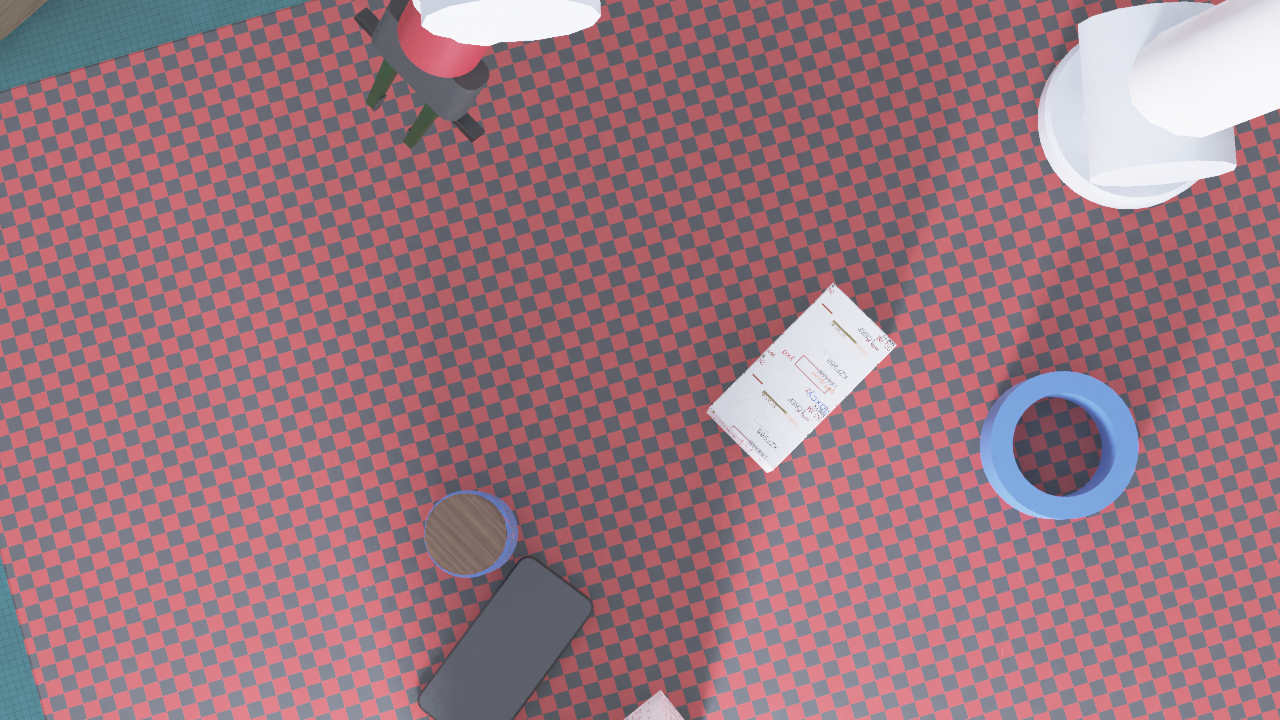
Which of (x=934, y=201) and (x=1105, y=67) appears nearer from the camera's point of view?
(x=1105, y=67)

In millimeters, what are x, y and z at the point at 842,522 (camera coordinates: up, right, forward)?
(-122, 152, 1529)

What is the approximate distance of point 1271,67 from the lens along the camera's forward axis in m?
1.258

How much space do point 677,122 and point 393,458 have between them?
0.334 m

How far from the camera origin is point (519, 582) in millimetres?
1518

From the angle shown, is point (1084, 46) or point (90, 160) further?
point (90, 160)

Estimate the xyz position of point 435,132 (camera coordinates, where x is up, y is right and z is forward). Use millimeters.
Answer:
(174, -156, 1552)

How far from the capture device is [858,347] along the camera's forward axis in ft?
4.801

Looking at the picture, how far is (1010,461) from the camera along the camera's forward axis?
1.484 meters

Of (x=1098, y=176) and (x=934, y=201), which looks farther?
(x=934, y=201)

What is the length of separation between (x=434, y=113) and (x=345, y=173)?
22.9 cm

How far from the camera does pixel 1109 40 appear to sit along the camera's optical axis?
1.428 meters

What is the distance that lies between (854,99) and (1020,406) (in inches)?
10.55

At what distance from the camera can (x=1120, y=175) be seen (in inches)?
57.09

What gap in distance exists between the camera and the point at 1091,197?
1.531m

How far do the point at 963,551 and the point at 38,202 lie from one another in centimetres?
75.0

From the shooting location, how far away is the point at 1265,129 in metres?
1.550

